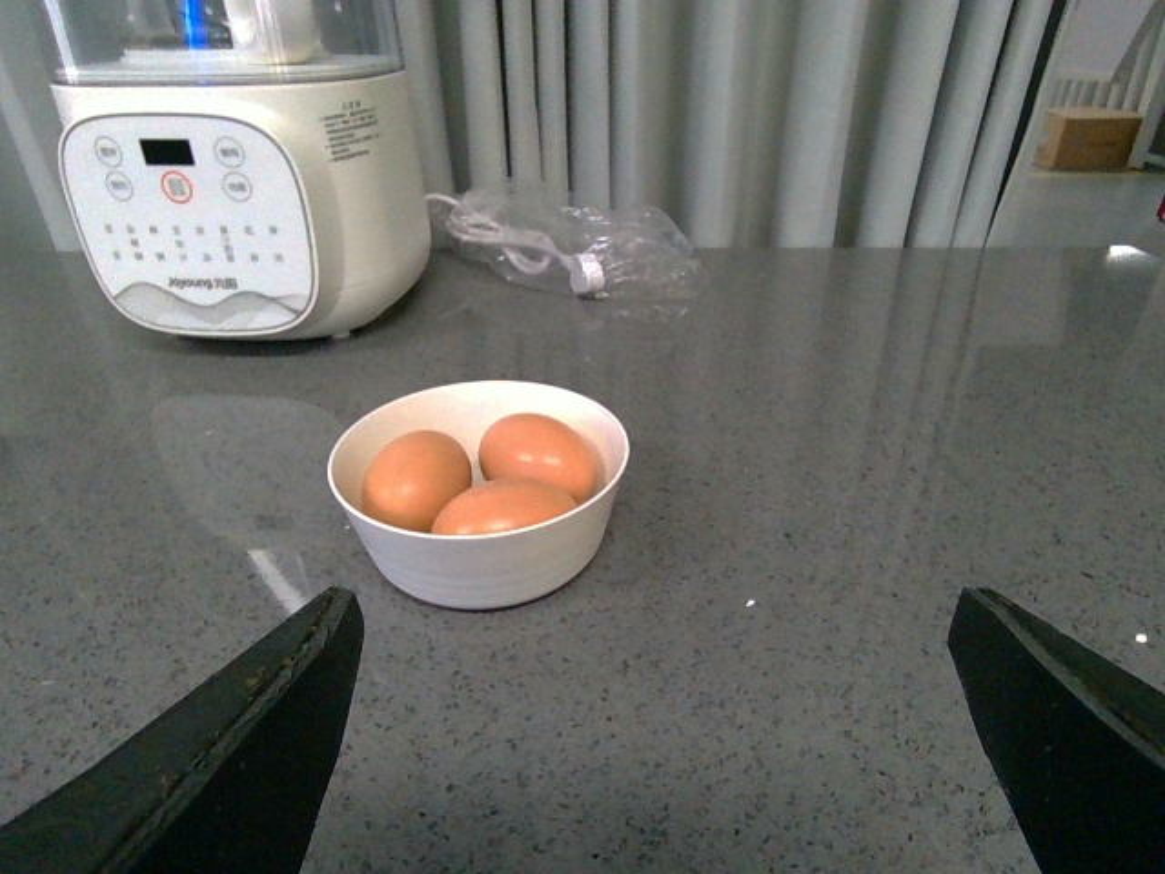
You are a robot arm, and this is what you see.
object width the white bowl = 103 millimeters.
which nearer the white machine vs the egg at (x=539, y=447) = The egg.
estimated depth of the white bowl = 248 millimeters.
